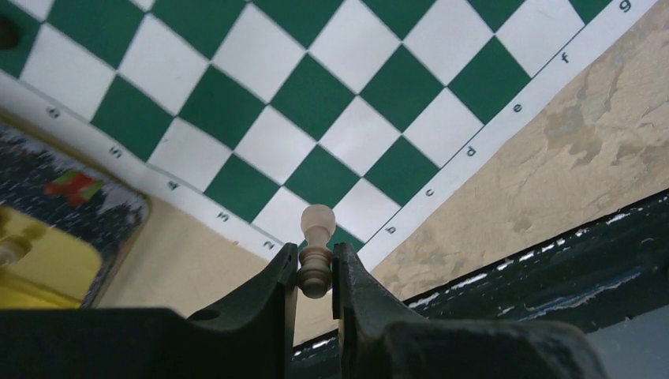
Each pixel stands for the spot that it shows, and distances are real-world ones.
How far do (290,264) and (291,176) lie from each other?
0.109 meters

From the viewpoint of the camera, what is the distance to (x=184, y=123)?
0.644 feet

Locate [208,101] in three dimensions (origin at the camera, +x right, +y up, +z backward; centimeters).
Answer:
(-7.4, 5.2, -19.2)

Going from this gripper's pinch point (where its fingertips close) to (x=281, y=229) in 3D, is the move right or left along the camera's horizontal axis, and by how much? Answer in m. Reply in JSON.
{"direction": "left", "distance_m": 0.033}

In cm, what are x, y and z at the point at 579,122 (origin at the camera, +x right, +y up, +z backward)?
(15.4, 4.5, -21.6)

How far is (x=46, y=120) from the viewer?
19.0 cm

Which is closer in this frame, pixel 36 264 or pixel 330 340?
pixel 36 264

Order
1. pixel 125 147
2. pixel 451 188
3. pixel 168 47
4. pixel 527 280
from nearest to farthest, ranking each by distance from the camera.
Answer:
pixel 168 47 → pixel 125 147 → pixel 451 188 → pixel 527 280

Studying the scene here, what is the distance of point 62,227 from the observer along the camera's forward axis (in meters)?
0.162

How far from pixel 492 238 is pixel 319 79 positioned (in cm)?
17.1

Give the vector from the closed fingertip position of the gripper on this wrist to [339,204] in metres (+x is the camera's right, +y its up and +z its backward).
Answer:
(0.008, 0.017, -0.081)

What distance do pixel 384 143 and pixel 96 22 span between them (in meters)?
0.166

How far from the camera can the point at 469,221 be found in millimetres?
245

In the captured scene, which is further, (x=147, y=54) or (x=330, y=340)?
(x=330, y=340)

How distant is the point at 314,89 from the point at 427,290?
0.180 meters

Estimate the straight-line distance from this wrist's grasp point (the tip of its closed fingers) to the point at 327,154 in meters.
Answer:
0.080

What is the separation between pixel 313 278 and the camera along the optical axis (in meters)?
0.131

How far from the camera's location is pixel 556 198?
241 millimetres

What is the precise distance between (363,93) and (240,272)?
15.5 cm

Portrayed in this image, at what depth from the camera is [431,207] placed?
0.235 metres

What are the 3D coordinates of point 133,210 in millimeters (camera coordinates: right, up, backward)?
(-123, -11, -201)

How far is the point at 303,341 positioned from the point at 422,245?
132 millimetres

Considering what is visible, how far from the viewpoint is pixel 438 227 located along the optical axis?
245 mm

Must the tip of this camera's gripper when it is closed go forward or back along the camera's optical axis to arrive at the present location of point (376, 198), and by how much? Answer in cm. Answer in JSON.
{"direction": "forward", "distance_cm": 8.1}

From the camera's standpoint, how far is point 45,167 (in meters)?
0.180

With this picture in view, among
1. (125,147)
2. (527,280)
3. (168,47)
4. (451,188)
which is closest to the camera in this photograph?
(168,47)
